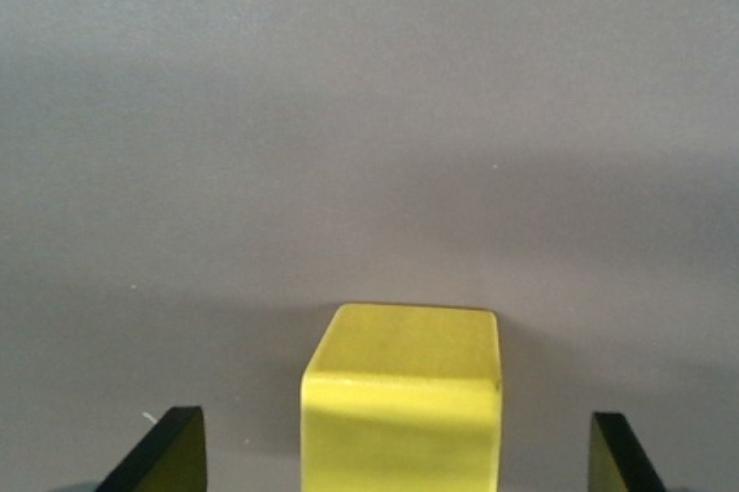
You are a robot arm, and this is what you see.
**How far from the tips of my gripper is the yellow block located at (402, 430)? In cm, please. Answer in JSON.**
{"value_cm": 0.5}

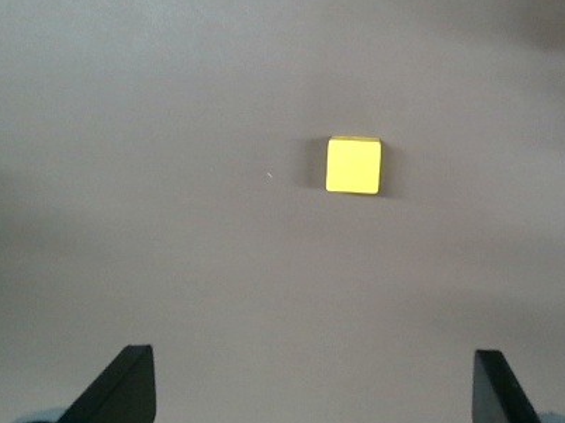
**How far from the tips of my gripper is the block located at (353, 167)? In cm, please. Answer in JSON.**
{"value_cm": 35.5}

